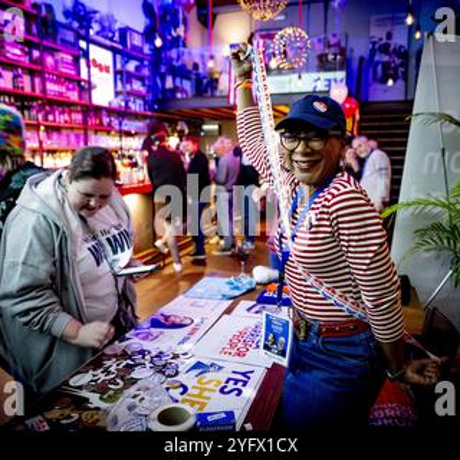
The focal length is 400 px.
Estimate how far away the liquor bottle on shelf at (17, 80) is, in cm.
591.0
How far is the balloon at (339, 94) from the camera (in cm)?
695.5
